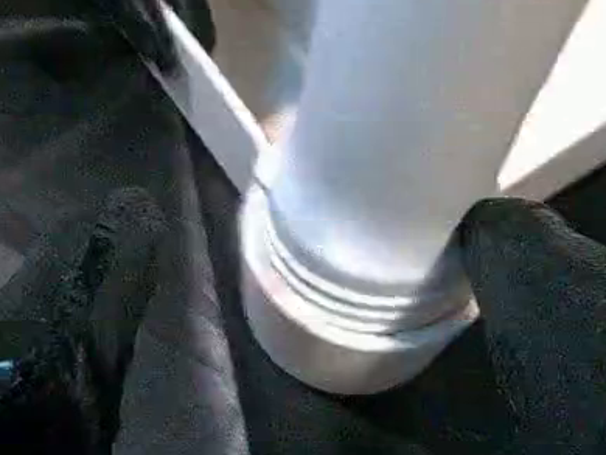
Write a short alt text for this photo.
Close-up of a pale tube in a ringed collar

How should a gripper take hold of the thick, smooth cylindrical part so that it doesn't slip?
Close evenly around it from opposite sides with a firm, steady grip.

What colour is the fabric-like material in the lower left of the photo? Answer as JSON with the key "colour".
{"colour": "black"}

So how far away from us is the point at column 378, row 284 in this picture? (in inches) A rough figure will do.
4 in

